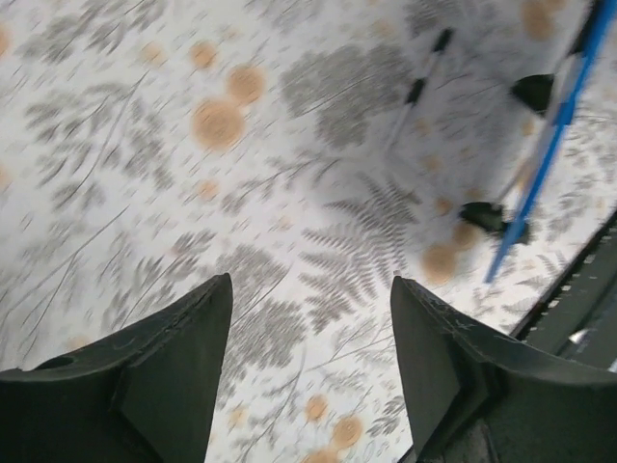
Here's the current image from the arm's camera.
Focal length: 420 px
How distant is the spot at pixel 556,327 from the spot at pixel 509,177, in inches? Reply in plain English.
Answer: The Euclidean distance from the spot at pixel 509,177 to the spot at pixel 556,327 measures 6.9 inches.
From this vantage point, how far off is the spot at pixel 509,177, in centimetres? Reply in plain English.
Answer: The distance from the camera to the spot at pixel 509,177 is 42.6 centimetres.
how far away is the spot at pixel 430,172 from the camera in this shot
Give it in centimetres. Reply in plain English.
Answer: The distance from the camera to the spot at pixel 430,172 is 39.3 centimetres.
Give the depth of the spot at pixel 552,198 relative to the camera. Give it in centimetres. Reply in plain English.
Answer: Measured from the camera, the spot at pixel 552,198 is 44.6 centimetres away.
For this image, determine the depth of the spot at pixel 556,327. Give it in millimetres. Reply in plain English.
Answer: The spot at pixel 556,327 sits 445 millimetres from the camera.
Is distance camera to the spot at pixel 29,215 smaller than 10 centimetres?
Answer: Nope
